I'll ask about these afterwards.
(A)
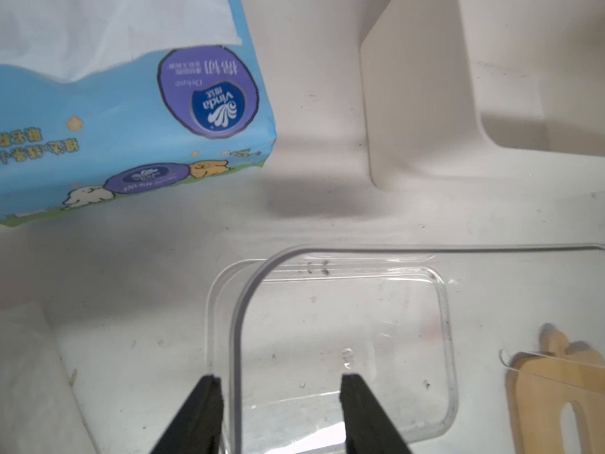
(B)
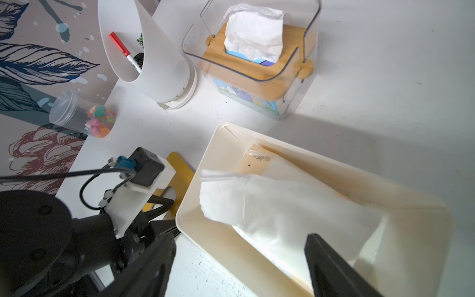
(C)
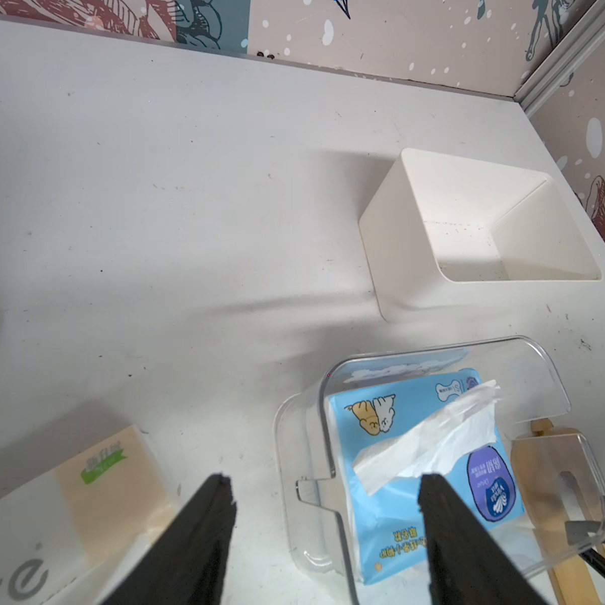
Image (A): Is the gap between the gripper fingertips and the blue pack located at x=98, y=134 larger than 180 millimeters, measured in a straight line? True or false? false
